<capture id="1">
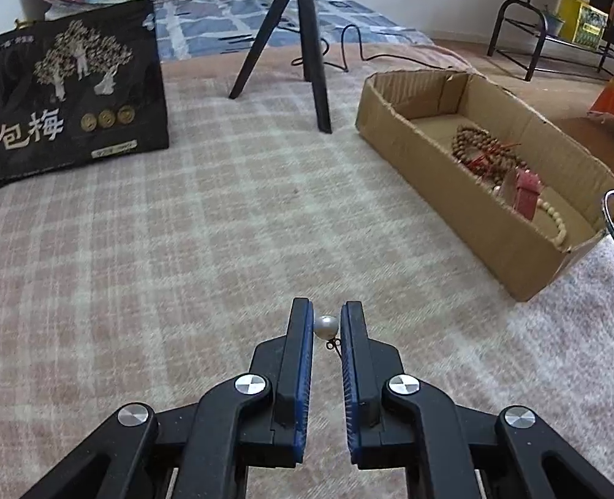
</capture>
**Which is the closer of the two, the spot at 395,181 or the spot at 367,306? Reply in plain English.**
Between the spot at 395,181 and the spot at 367,306, the one that comes first in depth is the spot at 367,306.

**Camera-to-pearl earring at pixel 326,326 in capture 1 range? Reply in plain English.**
Along the camera's viewing axis, the pearl earring at pixel 326,326 in capture 1 is 4.7 inches out.

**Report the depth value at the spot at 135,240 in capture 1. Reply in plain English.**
Measured from the camera, the spot at 135,240 in capture 1 is 10.7 inches away.

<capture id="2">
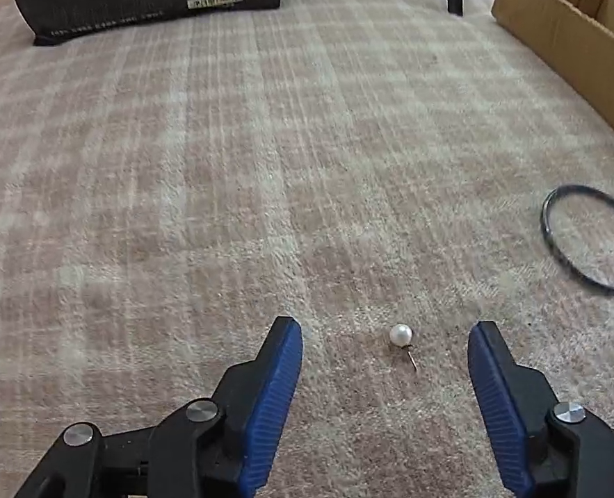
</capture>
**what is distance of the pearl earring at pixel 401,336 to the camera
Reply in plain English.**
The pearl earring at pixel 401,336 sits 6.2 inches from the camera.

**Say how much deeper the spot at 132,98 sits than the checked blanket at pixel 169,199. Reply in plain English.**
From the viewpoint, the spot at 132,98 is farther than the checked blanket at pixel 169,199 by approximately 1.8 inches.

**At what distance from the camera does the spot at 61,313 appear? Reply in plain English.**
The camera is separated from the spot at 61,313 by 6.4 inches.

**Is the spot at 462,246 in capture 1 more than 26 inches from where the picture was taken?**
No.

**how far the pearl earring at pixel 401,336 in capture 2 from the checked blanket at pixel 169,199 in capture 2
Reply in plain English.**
distance from the pearl earring at pixel 401,336 in capture 2 to the checked blanket at pixel 169,199 in capture 2 is roughly 4.9 inches

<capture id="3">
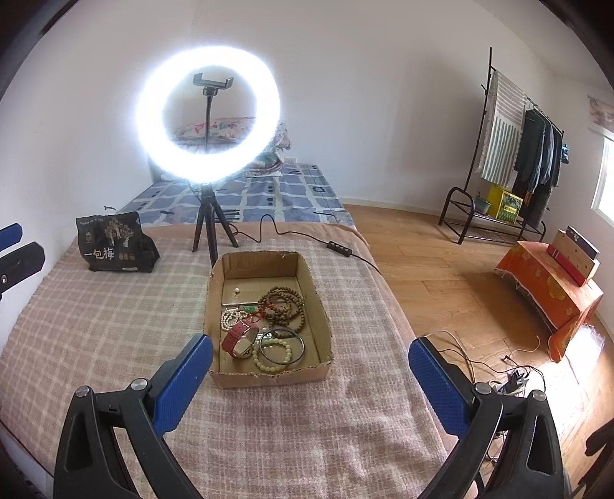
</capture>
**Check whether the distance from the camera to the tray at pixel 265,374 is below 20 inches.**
Yes.

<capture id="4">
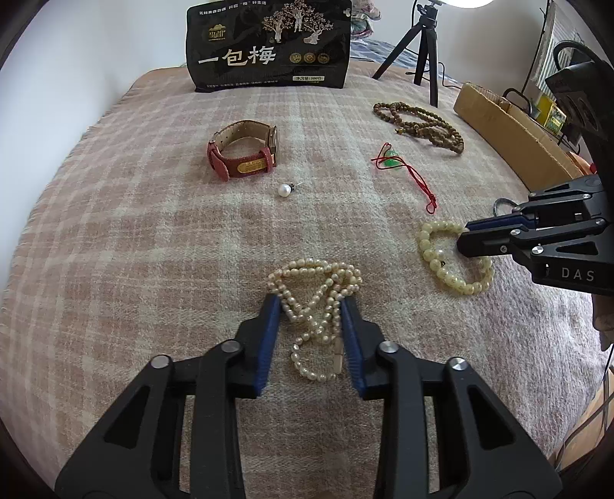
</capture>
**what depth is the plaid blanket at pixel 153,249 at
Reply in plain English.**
The z-distance from the camera to the plaid blanket at pixel 153,249 is 5.1 inches.

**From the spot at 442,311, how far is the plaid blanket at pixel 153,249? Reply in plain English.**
The direct distance between the spot at 442,311 and the plaid blanket at pixel 153,249 works out to 7.2 inches.

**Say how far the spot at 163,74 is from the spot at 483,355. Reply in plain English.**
The distance from the spot at 163,74 to the spot at 483,355 is 26.3 inches.

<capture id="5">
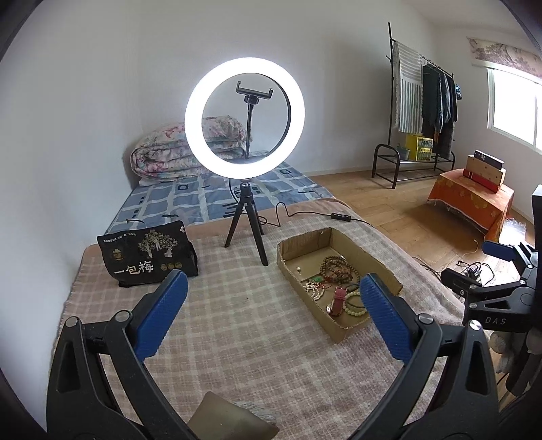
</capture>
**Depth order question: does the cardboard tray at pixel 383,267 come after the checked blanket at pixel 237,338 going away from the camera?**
Yes.

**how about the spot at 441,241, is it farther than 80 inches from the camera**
No.

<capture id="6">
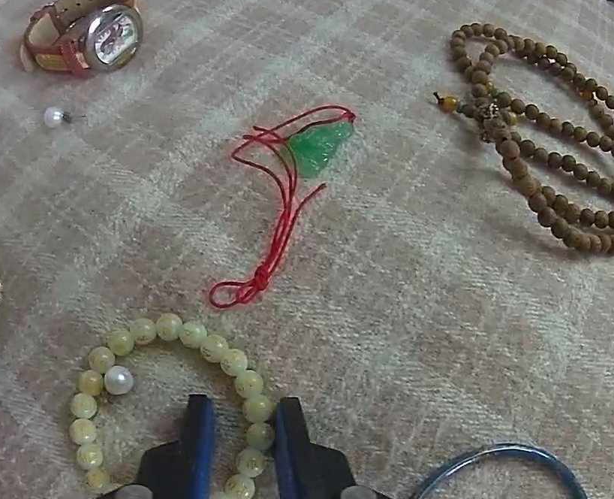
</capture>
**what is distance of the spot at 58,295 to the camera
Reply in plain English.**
Relative to the camera, the spot at 58,295 sits at a depth of 5.3 inches.

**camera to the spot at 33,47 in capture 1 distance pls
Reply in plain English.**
The scene depth at the spot at 33,47 in capture 1 is 9.4 inches.

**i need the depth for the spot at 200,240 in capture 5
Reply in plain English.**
The z-distance from the camera to the spot at 200,240 in capture 5 is 23.9 inches.

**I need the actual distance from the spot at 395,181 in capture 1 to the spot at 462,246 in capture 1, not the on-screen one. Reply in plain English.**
The distance from the spot at 395,181 in capture 1 to the spot at 462,246 in capture 1 is 3.6 inches.

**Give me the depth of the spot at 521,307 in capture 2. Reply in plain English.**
The spot at 521,307 in capture 2 lies at roughly 6.5 inches from the camera.

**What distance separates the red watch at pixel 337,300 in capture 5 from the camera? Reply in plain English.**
The distance between the lens and the red watch at pixel 337,300 in capture 5 is 13.2 inches.

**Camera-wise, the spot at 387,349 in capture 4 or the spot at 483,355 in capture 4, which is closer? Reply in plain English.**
Of the spot at 387,349 in capture 4 and the spot at 483,355 in capture 4, the camera is closer to the spot at 387,349 in capture 4.

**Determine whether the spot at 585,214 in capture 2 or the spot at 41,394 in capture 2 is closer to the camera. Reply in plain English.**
Out of the spot at 585,214 in capture 2 and the spot at 41,394 in capture 2, closest to the camera is the spot at 41,394 in capture 2.

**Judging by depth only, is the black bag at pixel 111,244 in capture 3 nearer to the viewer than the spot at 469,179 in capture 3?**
Yes.

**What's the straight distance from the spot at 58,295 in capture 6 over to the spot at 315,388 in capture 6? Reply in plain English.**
A straight line from the spot at 58,295 in capture 6 to the spot at 315,388 in capture 6 would be 3.4 inches long.

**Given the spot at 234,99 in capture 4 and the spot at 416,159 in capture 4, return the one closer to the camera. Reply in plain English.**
From the camera's viewpoint, the closer of the spot at 234,99 in capture 4 and the spot at 416,159 in capture 4 is the spot at 416,159 in capture 4.

